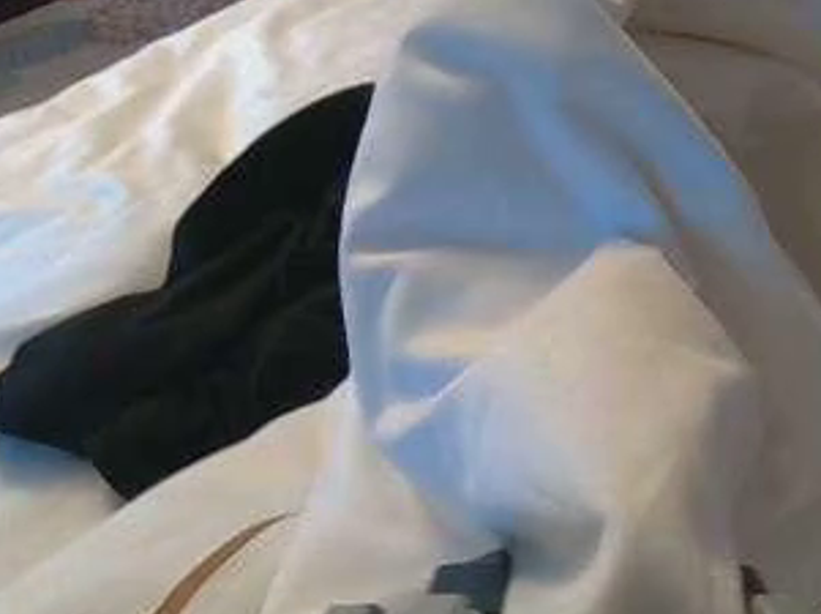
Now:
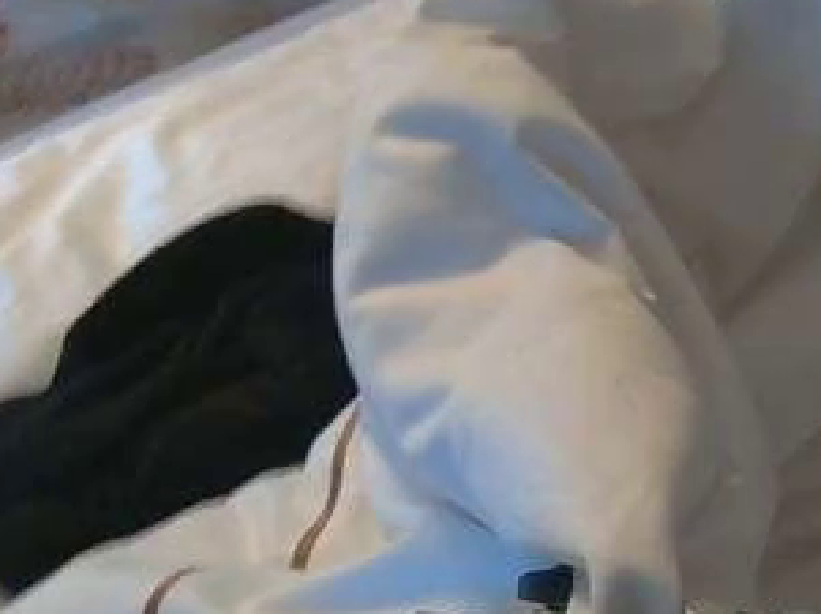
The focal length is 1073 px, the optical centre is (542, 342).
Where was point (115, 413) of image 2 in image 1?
[227, 305]
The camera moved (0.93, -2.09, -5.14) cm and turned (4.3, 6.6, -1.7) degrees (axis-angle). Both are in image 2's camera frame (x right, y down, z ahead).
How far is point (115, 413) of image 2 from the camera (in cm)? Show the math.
Same point in image 1: (227, 305)
Lens distortion: small
Without the rotation = (227, 305) rotated by (-4.3, -6.6, 1.7) degrees = (88, 374)
Parallax in y = 374 - 413 = -39 px
Pixels from centre = 374 - 342 = 32 px
Depth = (focal length * move down - pixels from centre * move ahead) / parallax = (1073 * (-2.09) - 32 * (-5.14)) / (-39) = (-2242.57 - (-164.48)) / (-39) = -2078.09 / (-39) = 53.3 cm
